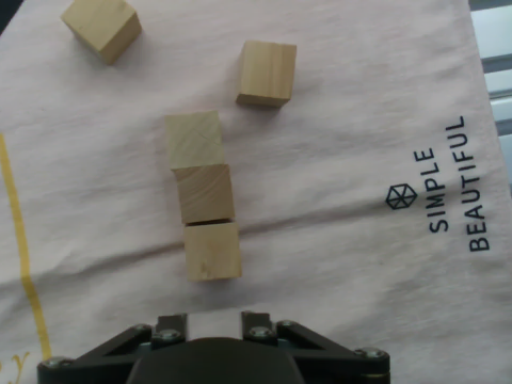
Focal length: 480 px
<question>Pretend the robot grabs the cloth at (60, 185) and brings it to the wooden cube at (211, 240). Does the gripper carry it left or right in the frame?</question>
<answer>Right.</answer>
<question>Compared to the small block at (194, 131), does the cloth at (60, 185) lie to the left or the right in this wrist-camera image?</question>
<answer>Left.</answer>
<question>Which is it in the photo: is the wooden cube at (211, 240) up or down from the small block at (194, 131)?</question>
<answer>Down.</answer>
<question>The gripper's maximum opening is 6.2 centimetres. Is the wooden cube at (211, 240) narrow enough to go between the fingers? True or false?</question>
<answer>True.</answer>
